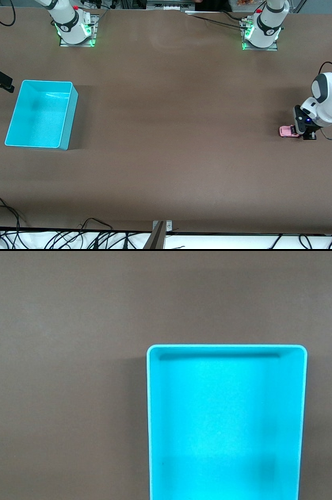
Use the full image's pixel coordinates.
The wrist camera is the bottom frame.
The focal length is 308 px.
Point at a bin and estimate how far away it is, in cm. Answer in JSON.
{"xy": [225, 443], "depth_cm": 57.9}
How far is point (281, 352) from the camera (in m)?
0.522
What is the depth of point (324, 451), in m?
0.583
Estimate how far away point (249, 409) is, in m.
0.569
